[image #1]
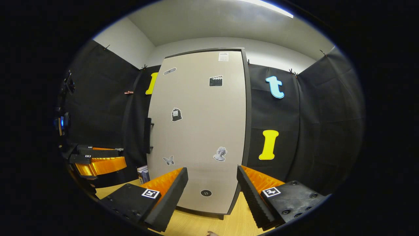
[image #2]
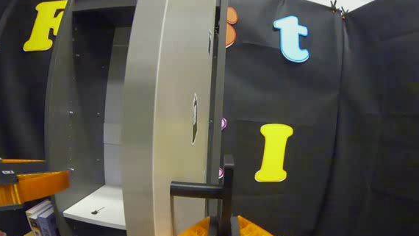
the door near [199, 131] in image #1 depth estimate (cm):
30.4
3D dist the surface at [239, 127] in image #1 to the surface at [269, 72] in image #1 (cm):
91.9
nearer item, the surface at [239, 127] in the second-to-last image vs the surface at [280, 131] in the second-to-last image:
surface at [239, 127] in the second-to-last image
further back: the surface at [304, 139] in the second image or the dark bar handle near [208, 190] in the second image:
surface at [304, 139] in the second image
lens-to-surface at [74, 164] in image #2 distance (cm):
53.7
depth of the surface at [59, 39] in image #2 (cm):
42.8
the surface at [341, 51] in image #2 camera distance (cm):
100.2
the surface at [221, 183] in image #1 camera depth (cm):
26.7
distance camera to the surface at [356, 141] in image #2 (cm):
96.4
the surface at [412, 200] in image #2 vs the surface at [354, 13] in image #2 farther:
surface at [354, 13] in image #2
